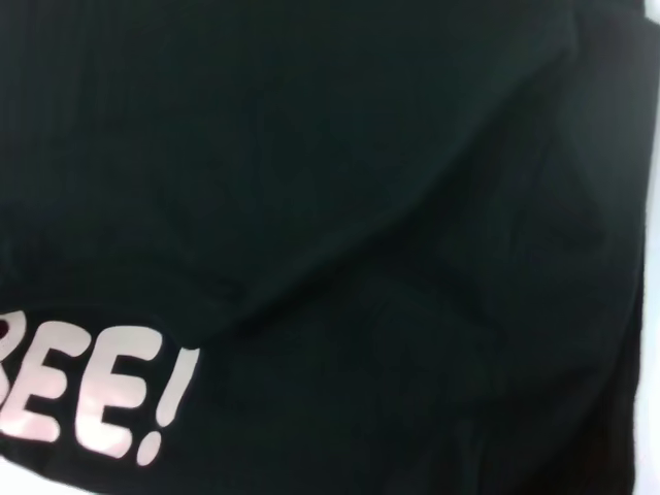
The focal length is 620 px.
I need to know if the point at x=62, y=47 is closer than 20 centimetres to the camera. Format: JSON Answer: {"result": false}
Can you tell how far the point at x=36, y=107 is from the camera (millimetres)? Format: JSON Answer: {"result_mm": 342}
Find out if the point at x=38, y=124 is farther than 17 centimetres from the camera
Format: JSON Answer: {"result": true}
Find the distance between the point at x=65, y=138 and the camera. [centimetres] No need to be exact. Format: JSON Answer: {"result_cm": 34}
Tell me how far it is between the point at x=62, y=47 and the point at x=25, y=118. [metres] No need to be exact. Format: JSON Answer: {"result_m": 0.04}
